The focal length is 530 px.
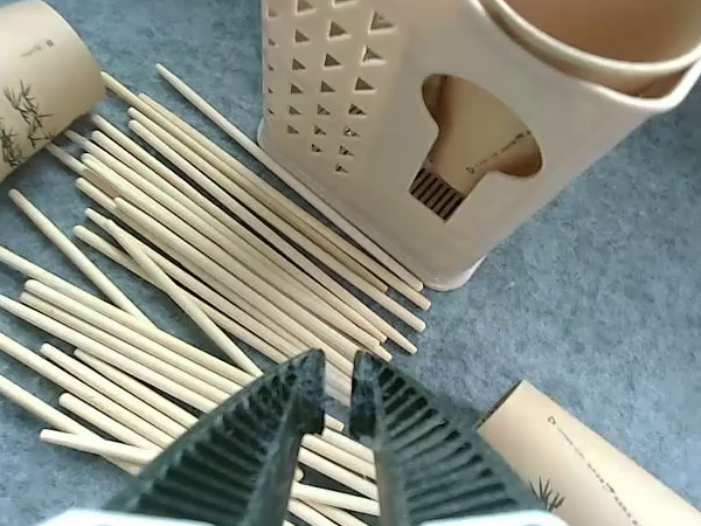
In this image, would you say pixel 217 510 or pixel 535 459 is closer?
pixel 217 510

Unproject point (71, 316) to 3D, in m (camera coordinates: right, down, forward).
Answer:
(-0.124, 0.024, 0.237)

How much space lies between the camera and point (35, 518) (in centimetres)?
21.1

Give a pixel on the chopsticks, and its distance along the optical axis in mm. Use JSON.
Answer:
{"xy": [206, 276], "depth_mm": 255}

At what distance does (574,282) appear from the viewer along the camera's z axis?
0.965 feet

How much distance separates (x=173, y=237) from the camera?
25.5cm

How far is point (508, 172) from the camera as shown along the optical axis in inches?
7.34

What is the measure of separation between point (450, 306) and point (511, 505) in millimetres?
198

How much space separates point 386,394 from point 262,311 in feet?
0.490

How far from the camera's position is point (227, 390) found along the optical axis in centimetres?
23.2

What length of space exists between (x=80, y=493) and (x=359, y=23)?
0.211 m

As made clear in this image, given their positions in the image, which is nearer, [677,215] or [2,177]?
[2,177]

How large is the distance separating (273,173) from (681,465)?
0.852ft

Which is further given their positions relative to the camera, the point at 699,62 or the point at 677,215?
the point at 677,215

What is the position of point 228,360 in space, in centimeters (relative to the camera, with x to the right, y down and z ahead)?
(-5.7, 4.5, 24.5)

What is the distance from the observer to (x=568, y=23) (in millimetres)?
194

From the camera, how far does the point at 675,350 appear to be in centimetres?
28.9

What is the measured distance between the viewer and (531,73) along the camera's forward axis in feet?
0.471

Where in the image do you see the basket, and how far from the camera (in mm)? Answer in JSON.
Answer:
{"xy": [355, 112], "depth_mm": 215}
